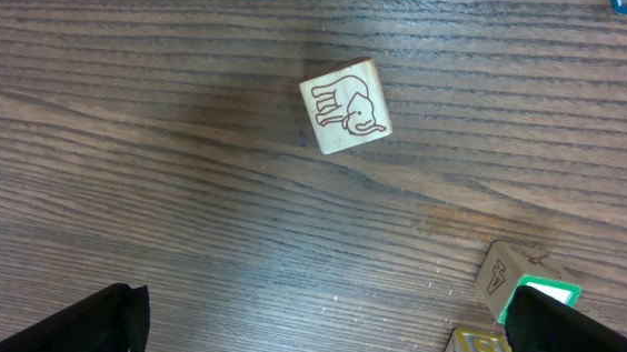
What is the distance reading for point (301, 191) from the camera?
185mm

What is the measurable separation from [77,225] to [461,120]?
0.681ft

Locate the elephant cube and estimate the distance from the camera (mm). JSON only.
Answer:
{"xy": [345, 108], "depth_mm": 140}

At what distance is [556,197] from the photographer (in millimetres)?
182

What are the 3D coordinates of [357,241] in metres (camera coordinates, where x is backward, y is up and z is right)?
(-0.193, -0.035, 0.023)

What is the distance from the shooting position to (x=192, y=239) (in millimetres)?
196

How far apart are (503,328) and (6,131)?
0.29 metres

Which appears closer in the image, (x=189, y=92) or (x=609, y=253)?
(x=189, y=92)

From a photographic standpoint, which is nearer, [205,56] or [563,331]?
[563,331]

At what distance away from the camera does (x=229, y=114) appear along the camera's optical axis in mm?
173

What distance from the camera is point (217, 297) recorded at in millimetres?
208

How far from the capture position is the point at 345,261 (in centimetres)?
19.8

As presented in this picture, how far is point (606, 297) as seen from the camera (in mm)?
201

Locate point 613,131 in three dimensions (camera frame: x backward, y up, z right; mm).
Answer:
(-170, 21, 143)

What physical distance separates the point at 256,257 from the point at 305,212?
3.8 cm

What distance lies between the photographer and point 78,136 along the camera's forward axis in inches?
7.02

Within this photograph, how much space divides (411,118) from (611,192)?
11.1 centimetres
